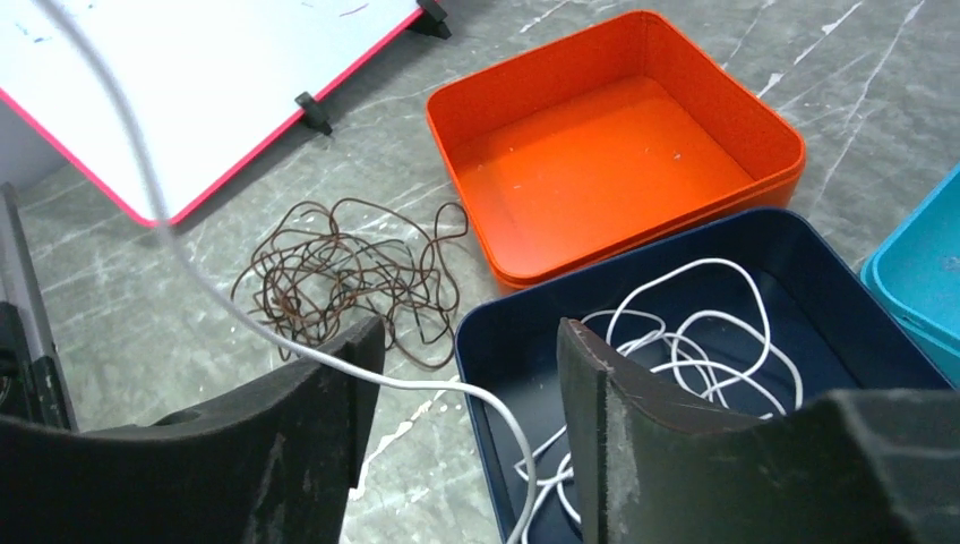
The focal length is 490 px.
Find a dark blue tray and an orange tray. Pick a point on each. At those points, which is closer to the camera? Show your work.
Dark blue tray: pixel (838, 334), depth ≈ 23.9 cm
Orange tray: pixel (608, 144), depth ≈ 36.7 cm
Comparison: 23.9 < 36.7
Closer to the camera: dark blue tray
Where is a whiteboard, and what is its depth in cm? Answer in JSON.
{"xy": [214, 61], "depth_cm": 42.2}
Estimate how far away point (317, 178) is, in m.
0.42
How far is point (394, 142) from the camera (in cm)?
42.6
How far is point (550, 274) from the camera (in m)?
0.25
